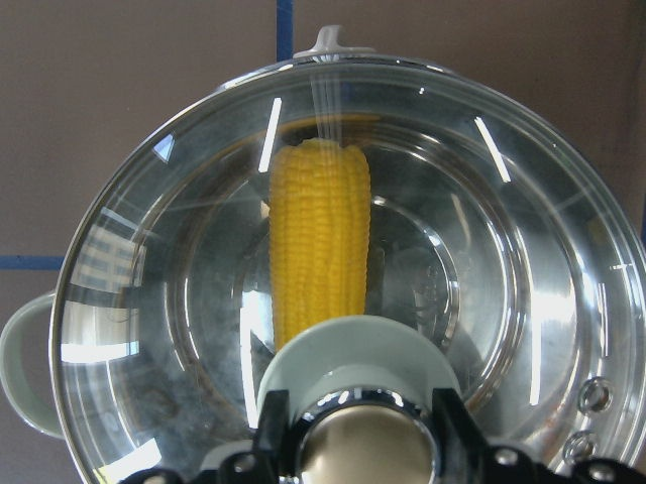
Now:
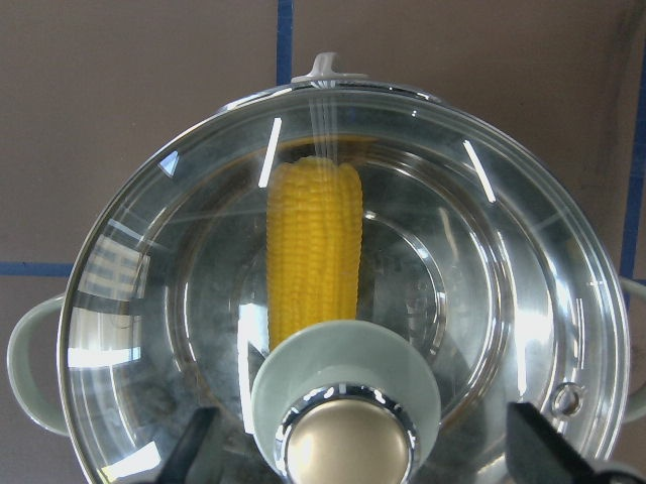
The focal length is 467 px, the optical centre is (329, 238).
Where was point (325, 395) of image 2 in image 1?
[340, 401]
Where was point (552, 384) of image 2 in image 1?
[575, 377]
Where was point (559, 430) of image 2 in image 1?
[584, 424]
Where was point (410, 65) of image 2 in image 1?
[417, 39]
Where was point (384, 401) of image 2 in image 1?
[402, 404]
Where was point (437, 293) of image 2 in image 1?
[449, 282]
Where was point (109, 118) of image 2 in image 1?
[100, 103]
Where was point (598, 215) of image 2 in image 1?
[616, 195]
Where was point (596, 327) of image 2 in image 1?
[622, 312]
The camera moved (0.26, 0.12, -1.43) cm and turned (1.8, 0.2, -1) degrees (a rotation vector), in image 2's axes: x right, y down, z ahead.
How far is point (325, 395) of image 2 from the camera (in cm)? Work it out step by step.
Same point in image 1: (340, 401)
Lens distortion: small
Without the rotation = (340, 401) rotated by (-1.8, -0.2, 1) degrees = (335, 418)
Parallax in y = 418 - 395 = 23 px
Pixels from centre = 418 - 238 = 180 px
Depth = (focal length * move down - pixels from centre * move ahead) / parallax = (467 * 0.12 - 180 * (-1.43)) / 23 = (56.04 - (-257.4)) / 23 = 313.44 / 23 = 13.6 cm
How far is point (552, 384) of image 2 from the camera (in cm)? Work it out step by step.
Same point in image 1: (575, 377)
Lens distortion: small
Without the rotation = (575, 377) rotated by (-1.8, -0.2, 1) degrees = (573, 397)
Parallax in x = 573 - 552 = 21 px
Pixels from centre = 573 - 329 = 244 px
Depth = (focal length * move right - pixels from centre * move ahead) / parallax = (467 * 0.26 - 244 * (-1.43)) / 21 = (121.42 - (-348.92)) / 21 = 470.34 / 21 = 22.4 cm
